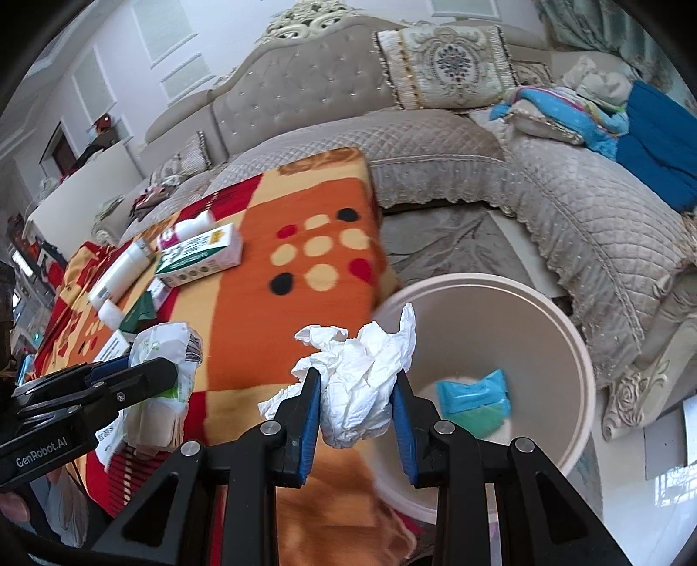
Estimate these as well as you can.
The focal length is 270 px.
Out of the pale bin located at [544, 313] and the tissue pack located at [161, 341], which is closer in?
the tissue pack
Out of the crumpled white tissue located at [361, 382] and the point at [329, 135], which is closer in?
the crumpled white tissue located at [361, 382]
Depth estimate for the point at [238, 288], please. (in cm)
30.6 cm
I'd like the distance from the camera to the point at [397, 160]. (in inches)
38.6 in
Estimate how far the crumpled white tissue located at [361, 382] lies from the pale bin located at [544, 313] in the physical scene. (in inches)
11.0 in
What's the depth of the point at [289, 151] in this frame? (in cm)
107.9 cm
